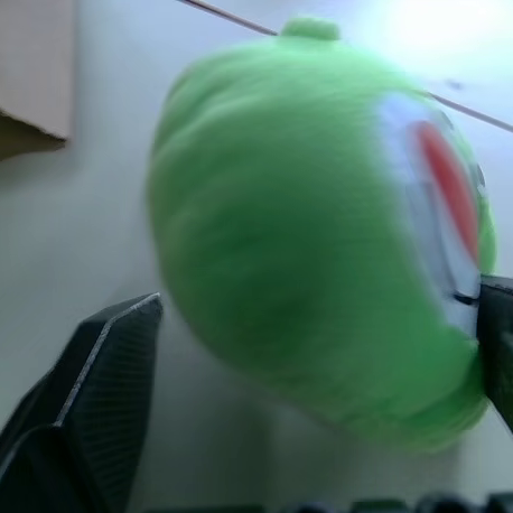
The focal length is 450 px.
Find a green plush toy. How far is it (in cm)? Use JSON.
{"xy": [318, 229], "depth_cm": 6.9}
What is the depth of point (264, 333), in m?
0.072
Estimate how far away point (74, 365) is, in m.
0.069
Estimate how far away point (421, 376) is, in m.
0.075
